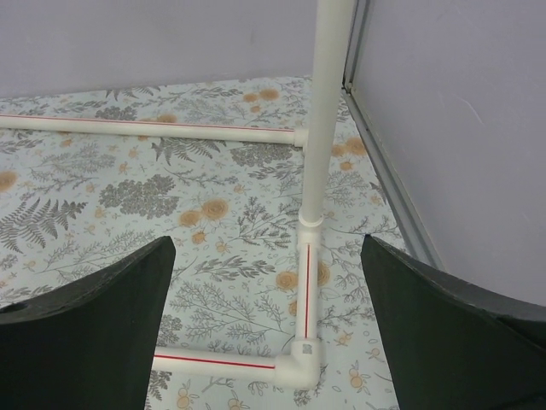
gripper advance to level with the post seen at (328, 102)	0.172 metres.
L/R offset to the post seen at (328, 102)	0.054 metres right.
